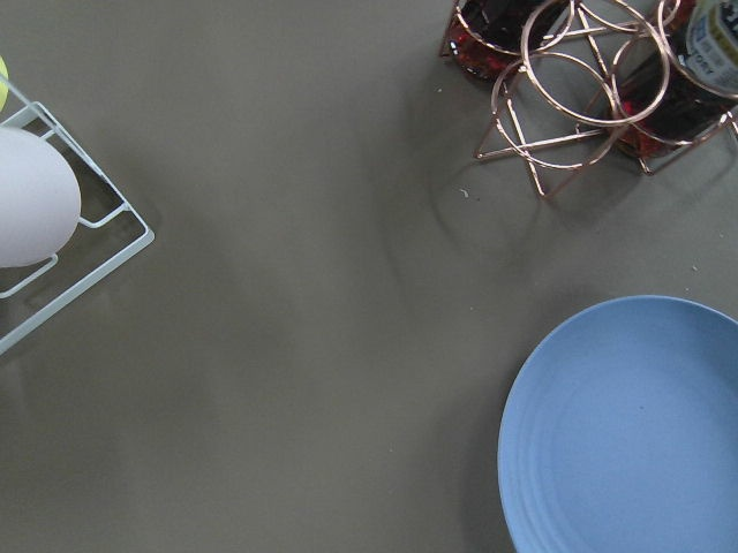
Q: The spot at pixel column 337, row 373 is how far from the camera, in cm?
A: 34.6 cm
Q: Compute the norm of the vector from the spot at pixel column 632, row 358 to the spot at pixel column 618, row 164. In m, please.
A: 0.144 m
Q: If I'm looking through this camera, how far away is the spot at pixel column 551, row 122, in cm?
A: 40.0 cm
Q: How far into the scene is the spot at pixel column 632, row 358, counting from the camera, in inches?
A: 14.4 in
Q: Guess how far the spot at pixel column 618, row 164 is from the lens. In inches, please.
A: 15.7 in
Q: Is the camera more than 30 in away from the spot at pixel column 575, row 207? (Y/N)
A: N
